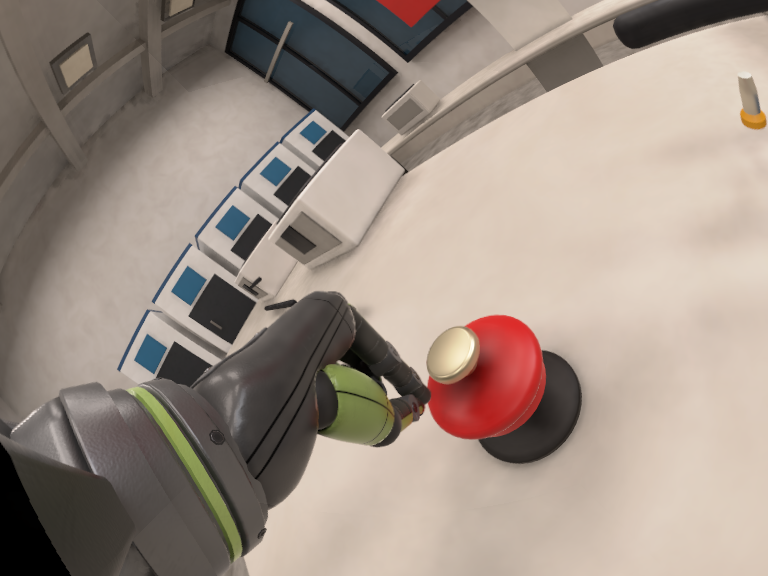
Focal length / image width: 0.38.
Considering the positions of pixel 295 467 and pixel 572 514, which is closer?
pixel 295 467

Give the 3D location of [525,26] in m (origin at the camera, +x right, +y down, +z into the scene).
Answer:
(0.812, -1.500, 1.028)

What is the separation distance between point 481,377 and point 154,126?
6.01m

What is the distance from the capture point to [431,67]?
336.3cm

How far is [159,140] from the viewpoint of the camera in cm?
348.5

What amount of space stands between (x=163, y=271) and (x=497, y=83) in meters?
5.60

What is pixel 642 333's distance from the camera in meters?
0.19

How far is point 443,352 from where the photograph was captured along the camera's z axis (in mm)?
198

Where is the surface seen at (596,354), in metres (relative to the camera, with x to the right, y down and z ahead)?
(0.201, 0.063, 0.218)

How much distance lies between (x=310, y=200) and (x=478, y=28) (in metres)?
3.75

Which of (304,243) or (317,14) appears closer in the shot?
(304,243)

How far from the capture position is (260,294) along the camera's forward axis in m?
2.10

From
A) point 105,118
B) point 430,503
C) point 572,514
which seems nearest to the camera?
point 572,514

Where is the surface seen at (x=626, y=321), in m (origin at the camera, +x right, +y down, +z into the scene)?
(0.231, 0.032, 0.206)

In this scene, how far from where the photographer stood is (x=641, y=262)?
0.22 m

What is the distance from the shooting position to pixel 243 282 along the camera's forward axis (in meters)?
2.02

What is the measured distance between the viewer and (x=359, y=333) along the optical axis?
5.81 inches

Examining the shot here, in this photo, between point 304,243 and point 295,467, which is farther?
point 304,243

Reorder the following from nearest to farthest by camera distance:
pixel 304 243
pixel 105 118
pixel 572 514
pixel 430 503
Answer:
1. pixel 572 514
2. pixel 430 503
3. pixel 304 243
4. pixel 105 118

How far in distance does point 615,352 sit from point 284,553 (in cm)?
58.6

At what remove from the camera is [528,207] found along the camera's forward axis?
42.0 cm

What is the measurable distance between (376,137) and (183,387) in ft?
19.08

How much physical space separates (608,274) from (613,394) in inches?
5.23
